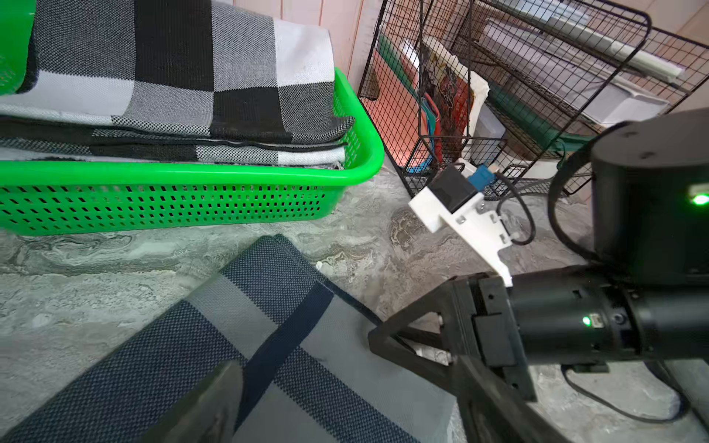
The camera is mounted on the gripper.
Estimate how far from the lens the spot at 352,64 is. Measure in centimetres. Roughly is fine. 52 cm.
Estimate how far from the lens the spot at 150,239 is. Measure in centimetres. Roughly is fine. 24 cm.
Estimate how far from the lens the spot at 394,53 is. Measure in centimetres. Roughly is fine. 40 cm.
